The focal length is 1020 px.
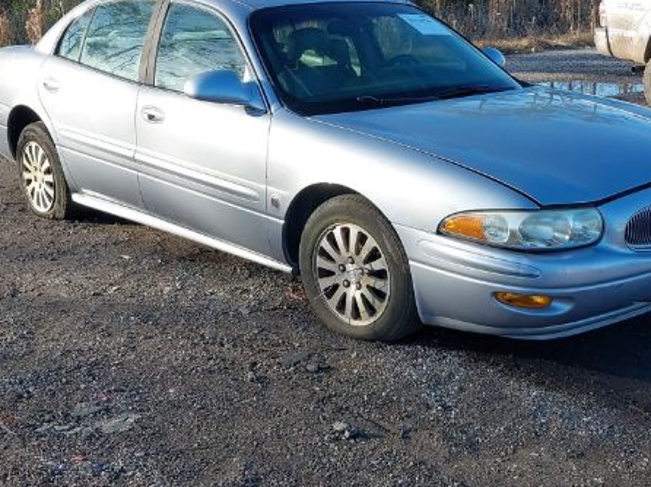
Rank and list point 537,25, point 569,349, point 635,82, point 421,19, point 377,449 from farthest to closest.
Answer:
point 537,25 > point 635,82 > point 421,19 > point 569,349 > point 377,449

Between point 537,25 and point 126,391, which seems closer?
point 126,391

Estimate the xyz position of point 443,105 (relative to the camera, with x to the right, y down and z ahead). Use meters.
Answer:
(0.58, -0.68, 5.01)

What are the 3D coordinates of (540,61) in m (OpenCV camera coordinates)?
(3.47, -2.93, 16.24)

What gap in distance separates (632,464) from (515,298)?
801mm

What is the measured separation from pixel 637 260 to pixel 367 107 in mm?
1556

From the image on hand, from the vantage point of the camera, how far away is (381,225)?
439cm

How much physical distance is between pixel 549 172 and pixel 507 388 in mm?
908

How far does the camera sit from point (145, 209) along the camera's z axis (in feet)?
19.0

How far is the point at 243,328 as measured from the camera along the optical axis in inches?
192

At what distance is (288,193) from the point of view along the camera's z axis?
4.79 metres

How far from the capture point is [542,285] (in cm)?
397

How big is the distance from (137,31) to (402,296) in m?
2.49

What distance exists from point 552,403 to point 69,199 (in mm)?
3676

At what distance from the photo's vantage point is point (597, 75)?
47.4 feet

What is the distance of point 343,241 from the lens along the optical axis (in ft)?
15.0

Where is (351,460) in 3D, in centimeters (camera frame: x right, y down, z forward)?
(9, 77, 364)

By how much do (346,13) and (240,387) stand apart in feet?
7.50

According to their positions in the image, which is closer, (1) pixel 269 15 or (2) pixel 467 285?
(2) pixel 467 285

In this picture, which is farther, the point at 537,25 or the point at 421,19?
the point at 537,25

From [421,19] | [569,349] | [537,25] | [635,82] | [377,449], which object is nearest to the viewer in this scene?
[377,449]

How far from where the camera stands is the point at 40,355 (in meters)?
4.62

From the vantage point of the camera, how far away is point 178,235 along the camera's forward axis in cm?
575
